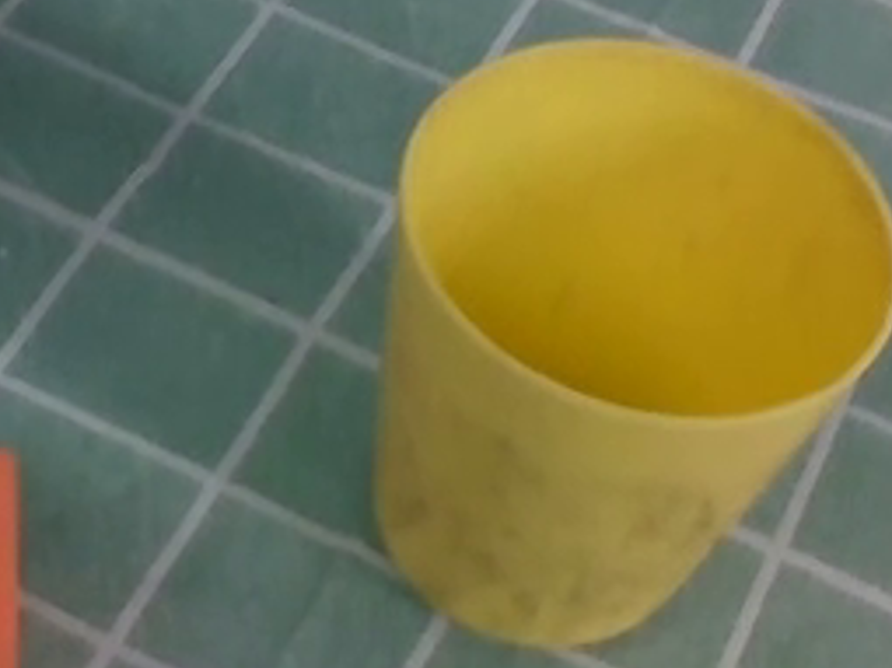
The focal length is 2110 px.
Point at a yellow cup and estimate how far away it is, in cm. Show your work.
Pixel: (648, 264)
Opposite edges: (614, 635), (668, 50)
Apparent span = √((668 − 614)² + (635 − 50)²) = 587 px
Physical span ≈ 10.1 cm
Distance from the camera = focal length × physical span ÷ apparent span = 2110 × 10.1 ÷ 587 = 36.3 cm
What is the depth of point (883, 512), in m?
0.411
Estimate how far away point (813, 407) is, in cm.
31.1
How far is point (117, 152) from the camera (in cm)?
44.7
